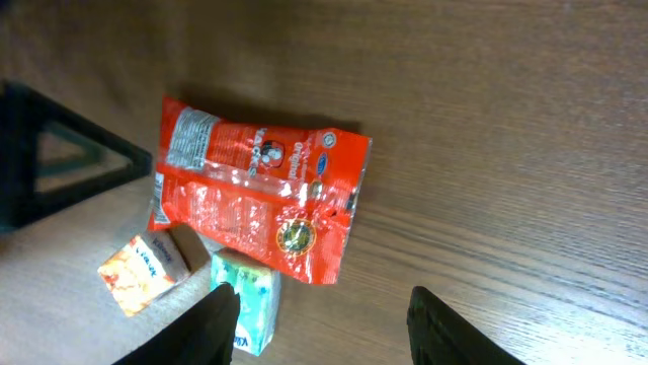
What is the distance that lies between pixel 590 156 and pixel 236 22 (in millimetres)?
245

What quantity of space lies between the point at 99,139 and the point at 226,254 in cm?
12.1

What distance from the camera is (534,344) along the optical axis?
0.210 metres

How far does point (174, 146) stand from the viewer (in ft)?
0.790

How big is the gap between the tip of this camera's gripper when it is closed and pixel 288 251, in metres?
0.130

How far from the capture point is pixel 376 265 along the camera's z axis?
23.7 cm

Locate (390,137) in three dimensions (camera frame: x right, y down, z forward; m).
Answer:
(0.046, -0.029, 0.219)

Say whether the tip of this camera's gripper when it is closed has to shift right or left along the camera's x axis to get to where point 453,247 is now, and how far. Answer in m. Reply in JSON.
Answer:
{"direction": "right", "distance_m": 0.088}

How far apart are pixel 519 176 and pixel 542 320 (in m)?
0.094

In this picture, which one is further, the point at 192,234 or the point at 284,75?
the point at 192,234

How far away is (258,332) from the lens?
0.251 metres

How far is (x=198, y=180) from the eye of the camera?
236mm

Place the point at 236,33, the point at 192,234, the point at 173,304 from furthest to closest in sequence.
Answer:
the point at 173,304 > the point at 192,234 > the point at 236,33

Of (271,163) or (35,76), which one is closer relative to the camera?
(271,163)

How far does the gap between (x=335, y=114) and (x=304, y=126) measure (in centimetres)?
2.5

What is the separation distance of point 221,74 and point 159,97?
0.065m

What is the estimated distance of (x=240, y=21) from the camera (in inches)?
9.44

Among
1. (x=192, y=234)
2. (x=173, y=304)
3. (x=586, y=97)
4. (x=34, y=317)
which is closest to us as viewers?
(x=586, y=97)

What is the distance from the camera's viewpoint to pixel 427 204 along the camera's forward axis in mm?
218

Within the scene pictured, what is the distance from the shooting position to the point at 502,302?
212 millimetres

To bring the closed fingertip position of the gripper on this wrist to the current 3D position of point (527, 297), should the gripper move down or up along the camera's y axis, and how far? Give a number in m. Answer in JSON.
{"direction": "down", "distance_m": 0.039}

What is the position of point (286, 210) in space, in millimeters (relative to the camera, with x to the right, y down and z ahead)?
(-23, 19, 217)

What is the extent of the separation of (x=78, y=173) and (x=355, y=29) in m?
0.217

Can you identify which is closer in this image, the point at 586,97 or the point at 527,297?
the point at 586,97

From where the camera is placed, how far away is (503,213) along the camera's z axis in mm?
203

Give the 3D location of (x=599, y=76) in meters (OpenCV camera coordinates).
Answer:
(0.151, -0.057, 0.176)

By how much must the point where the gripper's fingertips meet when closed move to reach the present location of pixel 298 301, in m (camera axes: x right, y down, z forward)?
(-0.018, 0.062, 0.170)
